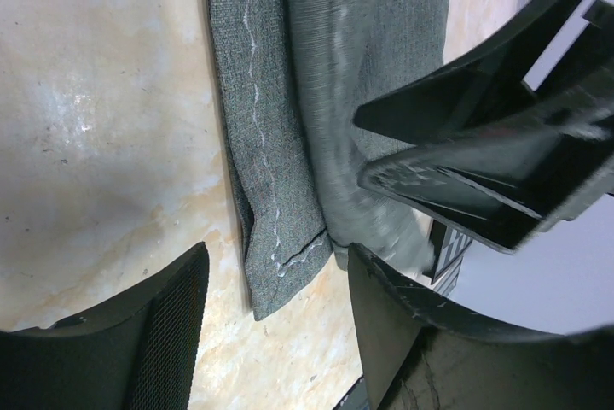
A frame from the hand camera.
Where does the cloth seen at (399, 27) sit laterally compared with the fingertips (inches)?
3 inches right
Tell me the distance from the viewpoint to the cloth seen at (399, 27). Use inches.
roughly 11 inches
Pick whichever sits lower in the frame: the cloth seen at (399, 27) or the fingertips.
the fingertips
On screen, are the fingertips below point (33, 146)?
yes
